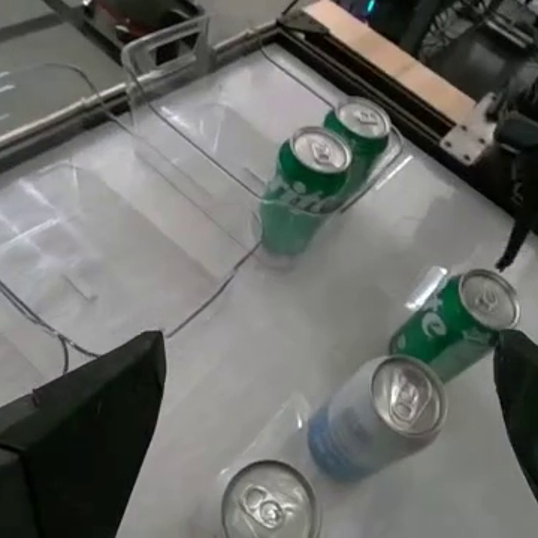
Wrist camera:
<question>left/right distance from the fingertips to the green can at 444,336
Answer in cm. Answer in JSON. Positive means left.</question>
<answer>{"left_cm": -11.5}</answer>
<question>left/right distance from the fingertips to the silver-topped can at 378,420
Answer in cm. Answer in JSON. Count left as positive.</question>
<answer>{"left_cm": -4.6}</answer>
